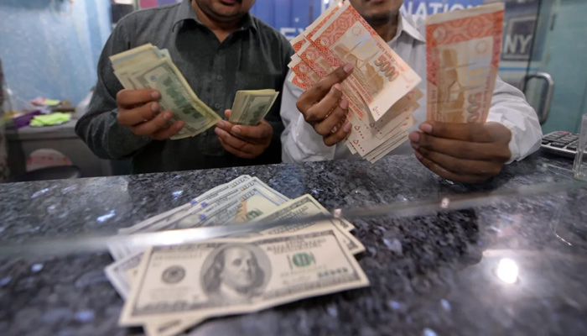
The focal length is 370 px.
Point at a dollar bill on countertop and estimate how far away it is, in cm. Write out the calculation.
Position in the image: (239, 276)
Endpoints: (130, 293), (353, 258)
Size in the image = √((353 - 130)² + (293 - 258)²) = 226 px
Real size ≈ 15.0 cm
Distance from the camera = focal length · real size / size in the image = 370 · 15.0 / 226 = 24.6 cm
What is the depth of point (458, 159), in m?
0.36
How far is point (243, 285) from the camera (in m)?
0.24
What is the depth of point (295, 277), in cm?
24.8
